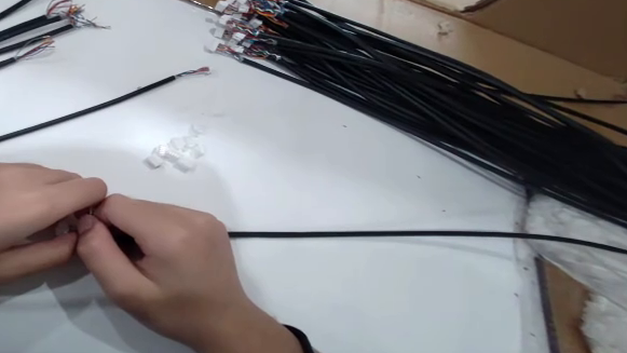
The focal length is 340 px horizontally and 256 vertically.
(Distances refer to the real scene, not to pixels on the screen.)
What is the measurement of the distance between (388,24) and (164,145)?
34.8 cm

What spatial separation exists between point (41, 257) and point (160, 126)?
0.487ft

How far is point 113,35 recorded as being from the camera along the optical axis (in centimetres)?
23.3

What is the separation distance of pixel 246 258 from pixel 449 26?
448 mm

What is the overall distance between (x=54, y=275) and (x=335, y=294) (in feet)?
0.62

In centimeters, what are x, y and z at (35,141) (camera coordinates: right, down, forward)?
(-16.9, -2.7, 17.5)

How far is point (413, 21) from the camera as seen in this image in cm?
48.2

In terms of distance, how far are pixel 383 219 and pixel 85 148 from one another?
9.59 inches

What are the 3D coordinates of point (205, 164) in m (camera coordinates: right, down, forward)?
(-0.070, -0.010, 0.249)

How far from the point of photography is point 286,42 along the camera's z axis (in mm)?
314

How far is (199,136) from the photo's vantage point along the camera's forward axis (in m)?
0.25

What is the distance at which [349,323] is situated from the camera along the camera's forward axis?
0.28 metres

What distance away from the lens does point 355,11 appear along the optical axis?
434 mm

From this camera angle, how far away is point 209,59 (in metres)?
0.28

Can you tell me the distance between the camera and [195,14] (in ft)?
0.97

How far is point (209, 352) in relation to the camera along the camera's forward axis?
17.4 cm

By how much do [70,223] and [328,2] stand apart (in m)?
0.41

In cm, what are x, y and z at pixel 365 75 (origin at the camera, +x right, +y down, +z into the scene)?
(4.3, -12.0, 36.0)
